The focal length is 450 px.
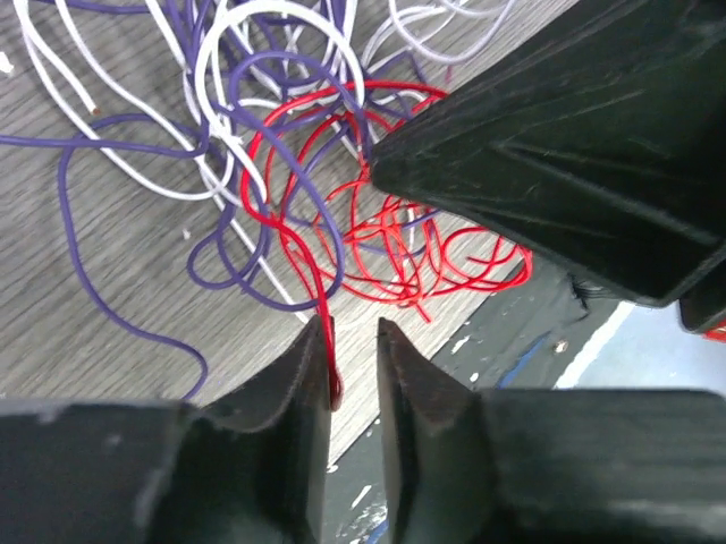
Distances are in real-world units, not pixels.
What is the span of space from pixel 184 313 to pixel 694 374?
50.9 centimetres

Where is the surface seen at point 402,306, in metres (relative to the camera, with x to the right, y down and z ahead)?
(0.018, 0.015, 0.207)

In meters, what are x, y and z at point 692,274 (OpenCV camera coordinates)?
(0.069, 0.000, 0.093)

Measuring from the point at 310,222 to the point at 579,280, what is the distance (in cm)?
19.0

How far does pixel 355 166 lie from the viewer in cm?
17.3

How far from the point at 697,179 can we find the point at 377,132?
10.8cm

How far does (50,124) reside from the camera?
0.117m

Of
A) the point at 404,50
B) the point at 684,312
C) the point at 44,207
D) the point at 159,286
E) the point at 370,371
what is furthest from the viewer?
the point at 370,371

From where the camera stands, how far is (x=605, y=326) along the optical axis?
32.3 centimetres

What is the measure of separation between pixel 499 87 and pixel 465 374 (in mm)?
184

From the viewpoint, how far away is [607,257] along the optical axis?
107 millimetres

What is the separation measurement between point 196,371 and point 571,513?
151mm

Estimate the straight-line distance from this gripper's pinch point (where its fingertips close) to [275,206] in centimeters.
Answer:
5.2

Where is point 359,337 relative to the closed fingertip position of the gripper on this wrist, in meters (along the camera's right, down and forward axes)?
(0.001, 0.010, 0.049)

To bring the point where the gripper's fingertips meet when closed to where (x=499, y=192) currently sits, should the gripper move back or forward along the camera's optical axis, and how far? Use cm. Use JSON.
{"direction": "back", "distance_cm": 4.2}

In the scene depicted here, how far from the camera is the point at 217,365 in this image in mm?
163

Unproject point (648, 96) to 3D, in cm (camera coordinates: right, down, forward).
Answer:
(5.1, -3.2, 7.9)

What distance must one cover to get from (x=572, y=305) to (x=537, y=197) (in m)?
0.212

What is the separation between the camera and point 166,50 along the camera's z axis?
0.419ft

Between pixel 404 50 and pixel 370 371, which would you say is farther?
pixel 370 371

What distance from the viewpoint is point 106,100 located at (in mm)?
123

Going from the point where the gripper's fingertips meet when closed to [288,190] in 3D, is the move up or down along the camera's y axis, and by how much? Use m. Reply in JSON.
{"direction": "up", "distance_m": 0.048}

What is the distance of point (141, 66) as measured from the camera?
0.125 m

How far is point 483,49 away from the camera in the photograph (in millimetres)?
193

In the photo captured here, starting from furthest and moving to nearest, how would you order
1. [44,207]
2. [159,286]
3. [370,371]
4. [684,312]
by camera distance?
[370,371] → [159,286] → [44,207] → [684,312]

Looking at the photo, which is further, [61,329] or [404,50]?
[404,50]

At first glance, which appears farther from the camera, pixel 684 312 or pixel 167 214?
pixel 167 214
